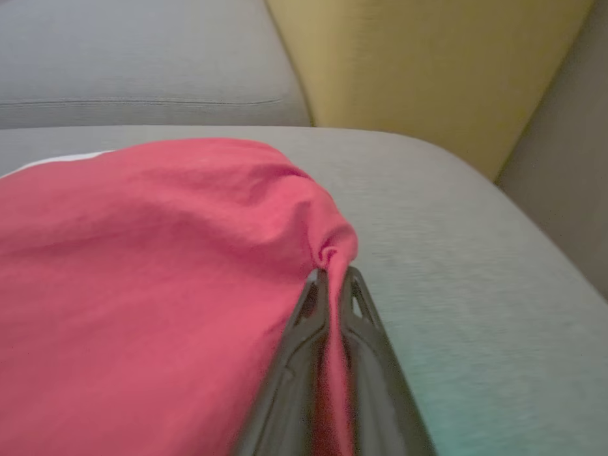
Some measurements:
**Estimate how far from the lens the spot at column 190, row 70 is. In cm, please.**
45.9

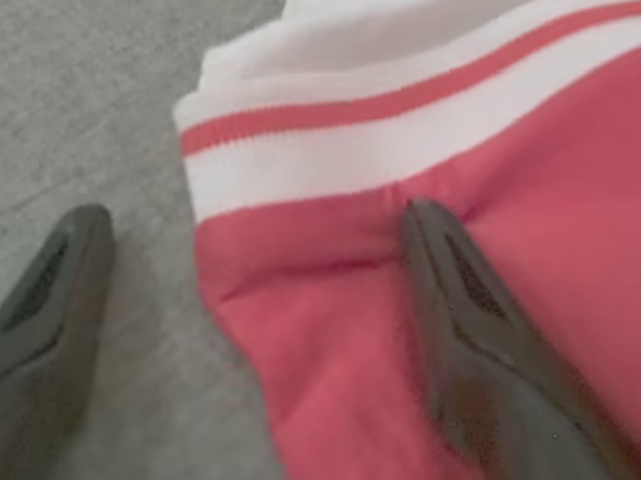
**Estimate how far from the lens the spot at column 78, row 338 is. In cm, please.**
8.8

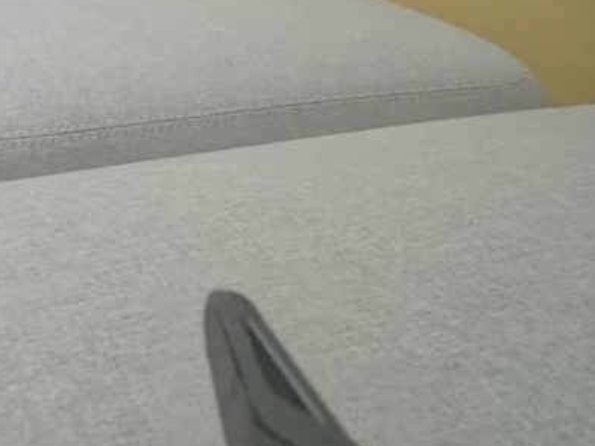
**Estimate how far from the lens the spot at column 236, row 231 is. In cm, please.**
26.4

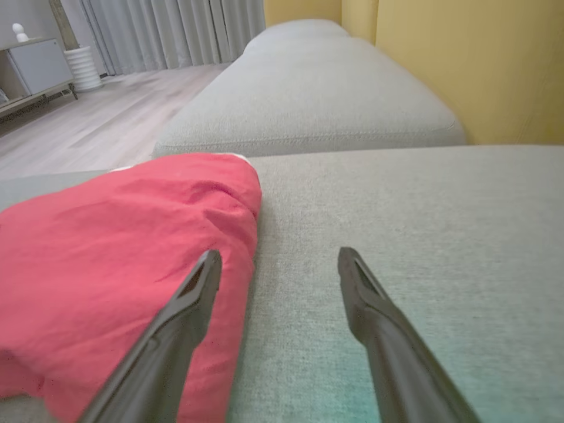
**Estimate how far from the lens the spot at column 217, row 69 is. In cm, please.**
299.5

